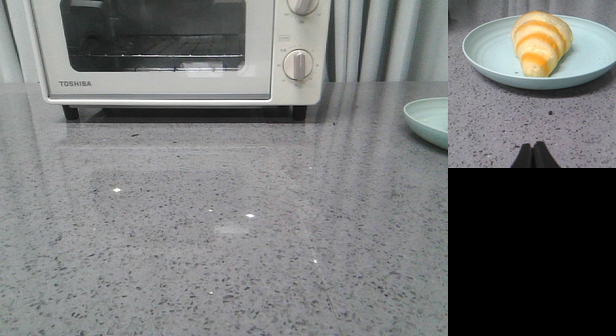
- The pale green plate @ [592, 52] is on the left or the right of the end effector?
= right
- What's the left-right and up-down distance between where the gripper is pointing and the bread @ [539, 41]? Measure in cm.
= right 0.8, then up 4.7
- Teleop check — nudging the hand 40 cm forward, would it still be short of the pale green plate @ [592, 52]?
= nope
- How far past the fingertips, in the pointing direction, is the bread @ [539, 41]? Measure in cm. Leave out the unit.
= 15.8
